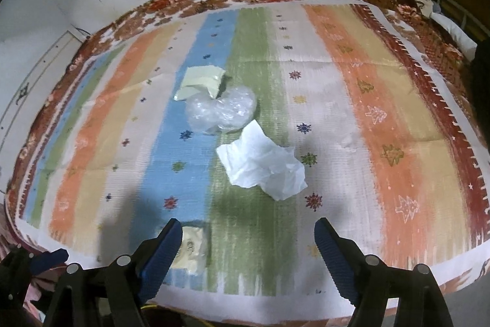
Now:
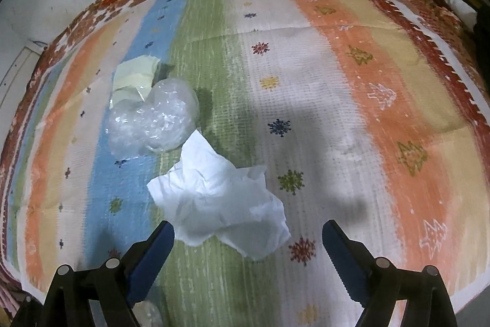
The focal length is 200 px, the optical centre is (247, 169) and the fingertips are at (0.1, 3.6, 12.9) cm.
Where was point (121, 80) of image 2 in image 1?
[193, 79]
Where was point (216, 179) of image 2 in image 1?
[263, 151]
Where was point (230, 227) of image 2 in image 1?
[269, 180]
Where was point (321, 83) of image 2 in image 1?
[334, 103]
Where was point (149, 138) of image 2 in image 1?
[224, 119]
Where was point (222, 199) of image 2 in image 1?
[267, 162]
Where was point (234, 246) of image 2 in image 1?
[269, 194]
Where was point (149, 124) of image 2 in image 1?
[228, 109]
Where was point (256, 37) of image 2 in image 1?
[292, 66]
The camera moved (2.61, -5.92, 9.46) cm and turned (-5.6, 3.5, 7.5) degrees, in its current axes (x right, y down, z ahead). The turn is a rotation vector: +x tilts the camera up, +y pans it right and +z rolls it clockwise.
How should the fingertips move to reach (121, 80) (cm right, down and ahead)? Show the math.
Same point in image 1: (193, 79)
Lens distortion: too large to triangulate
Depth by eye ≈ 20.2 cm
Right of the camera ≈ -16.4 cm
Down from the camera ≈ -11.5 cm
Offset = (right, down, depth) - fingertips = (-16.4, -11.5, 20.2) - (0.1, 3.6, 12.9) = (-16.5, -15.1, 7.3) cm
Between the fingers? no
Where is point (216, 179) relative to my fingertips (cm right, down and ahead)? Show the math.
Same point in image 1: (263, 151)
Lens distortion: small
Corrected for the turn = (263, 151) rotated by (5.6, -3.5, -7.5) degrees = (247, 130)
Shift in y = 130 - 179 = -49 px
Pixels from centre = 130 - 169 = -39 px
Depth = (focal length · move down - pixels from centre · move ahead) / shift = (200 · (-5.92) - (-39) · 9.46) / (-49) = (-1184 - (-368.94)) / (-49) = -815.06 / (-49) = 16.6 cm
Right of the camera = (x - centre x) · depth / focal length = (216 - 247) · 16.6 / 200 = -2.6 cm
Down from the camera = (y - centre y) · depth / focal length = (179 - 169) · 16.6 / 200 = 0.8 cm
Offset = (right, down, depth) - fingertips = (-2.6, 0.8, 16.6) - (0.1, 3.6, 12.9) = (-2.7, -2.8, 3.7) cm
Between the fingers? no
